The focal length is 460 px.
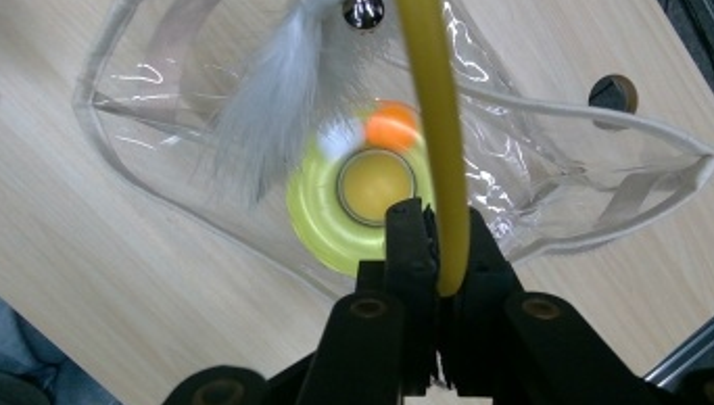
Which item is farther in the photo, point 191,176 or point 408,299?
point 191,176

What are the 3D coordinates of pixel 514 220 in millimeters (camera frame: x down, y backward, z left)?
(16, -407, -145)

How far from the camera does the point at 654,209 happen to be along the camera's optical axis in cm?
21.6

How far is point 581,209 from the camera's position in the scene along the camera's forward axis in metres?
0.401

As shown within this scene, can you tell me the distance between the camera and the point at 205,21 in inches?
14.46

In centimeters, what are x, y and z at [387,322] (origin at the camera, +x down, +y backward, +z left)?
(1.9, -7.0, -0.5)

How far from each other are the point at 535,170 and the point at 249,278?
27.4 centimetres

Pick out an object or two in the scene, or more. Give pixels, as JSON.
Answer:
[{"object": "thin yellow wand", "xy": [433, 115]}, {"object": "soft white feather", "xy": [270, 92]}, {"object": "metal bell", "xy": [364, 7]}, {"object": "round yellow-green disc toy", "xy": [339, 203]}]

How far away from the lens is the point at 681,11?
3.335ft

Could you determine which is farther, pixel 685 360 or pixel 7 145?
pixel 685 360

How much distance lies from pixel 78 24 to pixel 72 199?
139 millimetres

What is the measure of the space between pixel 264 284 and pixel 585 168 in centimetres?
31.1

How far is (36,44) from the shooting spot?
37.0cm

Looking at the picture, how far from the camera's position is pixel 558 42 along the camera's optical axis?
1.281 ft

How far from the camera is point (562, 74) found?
0.395 metres

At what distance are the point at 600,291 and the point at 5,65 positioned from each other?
1.798 feet

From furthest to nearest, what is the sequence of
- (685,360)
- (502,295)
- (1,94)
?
(685,360) > (1,94) > (502,295)

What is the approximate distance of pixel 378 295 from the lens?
7.7cm
